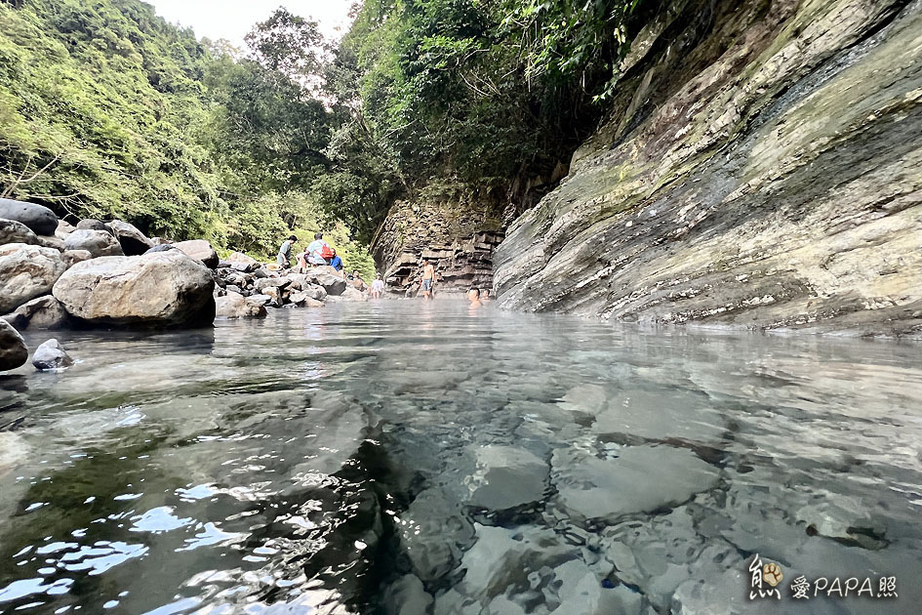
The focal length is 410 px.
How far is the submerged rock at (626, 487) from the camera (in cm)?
94.5
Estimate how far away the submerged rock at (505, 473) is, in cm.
97.9
